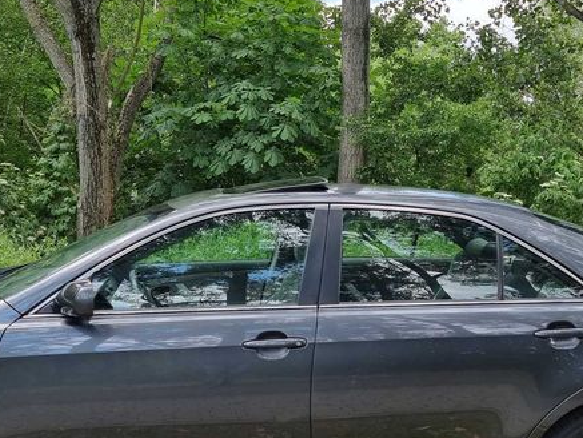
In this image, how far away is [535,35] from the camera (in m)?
11.8

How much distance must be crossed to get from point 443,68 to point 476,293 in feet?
31.4

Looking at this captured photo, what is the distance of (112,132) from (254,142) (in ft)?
6.44

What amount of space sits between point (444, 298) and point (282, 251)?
748mm

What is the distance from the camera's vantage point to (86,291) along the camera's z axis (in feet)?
10.7

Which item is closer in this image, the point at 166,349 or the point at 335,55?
the point at 166,349

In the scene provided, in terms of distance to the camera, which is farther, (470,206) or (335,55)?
(335,55)

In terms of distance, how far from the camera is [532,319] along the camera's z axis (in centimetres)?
344

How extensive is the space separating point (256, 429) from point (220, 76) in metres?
8.70

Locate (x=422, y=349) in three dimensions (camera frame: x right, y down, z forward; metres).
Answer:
(0.55, 0.54, 3.34)

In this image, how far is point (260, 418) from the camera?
3.27m

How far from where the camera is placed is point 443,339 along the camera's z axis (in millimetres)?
3363

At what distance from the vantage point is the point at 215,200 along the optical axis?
145 inches

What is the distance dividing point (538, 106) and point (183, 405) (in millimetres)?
9284

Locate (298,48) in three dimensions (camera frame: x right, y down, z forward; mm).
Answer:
(91, -2477, 11682)

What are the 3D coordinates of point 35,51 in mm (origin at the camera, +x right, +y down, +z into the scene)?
(-7233, -4718, 22355)

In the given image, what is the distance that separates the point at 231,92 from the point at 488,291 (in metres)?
7.93

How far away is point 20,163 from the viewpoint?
19743mm

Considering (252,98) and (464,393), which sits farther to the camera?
(252,98)

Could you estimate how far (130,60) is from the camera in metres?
11.4

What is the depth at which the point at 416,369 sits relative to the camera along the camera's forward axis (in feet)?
10.9
